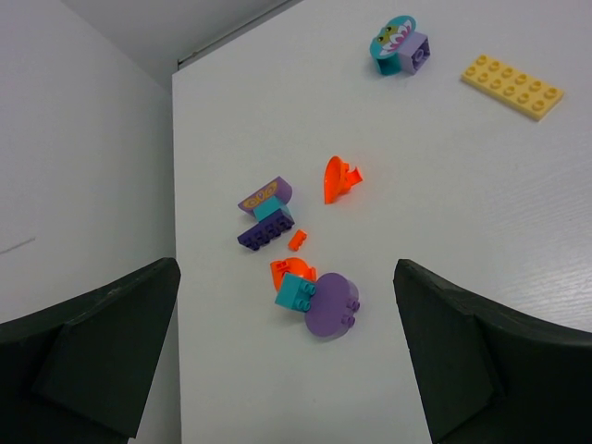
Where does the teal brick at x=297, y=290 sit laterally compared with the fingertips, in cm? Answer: right: 0.5
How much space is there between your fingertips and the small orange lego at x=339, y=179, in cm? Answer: 27.2
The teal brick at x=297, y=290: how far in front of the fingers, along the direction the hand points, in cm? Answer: 8.6
